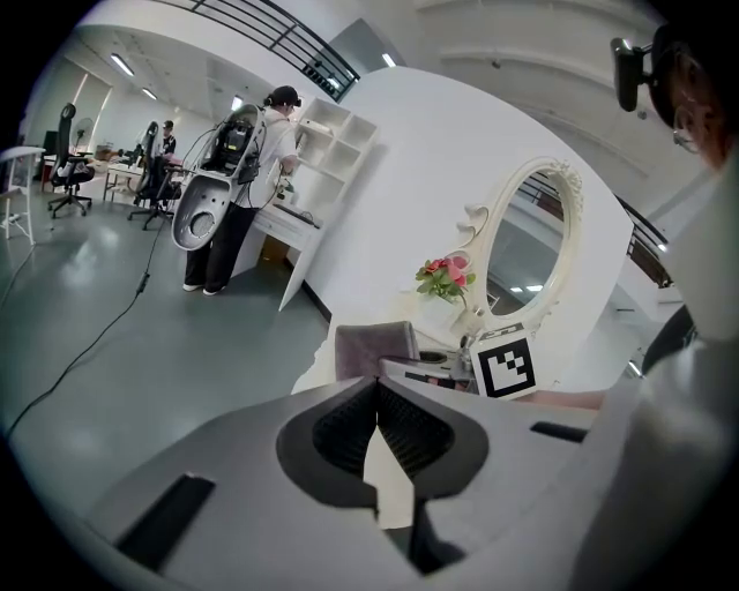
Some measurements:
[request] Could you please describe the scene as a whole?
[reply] The scene is a bright, white-walled interior seen through a fisheye lens, with a gripper in the foreground. An ornate oval mirror, pink and red flowers and a black-and-white square marker are near the centre and right, while a person wearing a large device on the back stands by white shelves on the left. Office chairs and another person are visible in the background, and part of a person's face appears at the upper right.
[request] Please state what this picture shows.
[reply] The picture shows a wide-angle view past a gripper's jaws into a bright indoor room with an ornate mirror, flowers, furniture and several people.
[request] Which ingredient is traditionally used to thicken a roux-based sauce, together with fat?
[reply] Flour.
[request] What depth would a depth sensor at the camera report for the point at pixel [373, 345] (cm)?
[reply] 24.7 centimetres
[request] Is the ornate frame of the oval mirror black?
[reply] No, the frame is white.
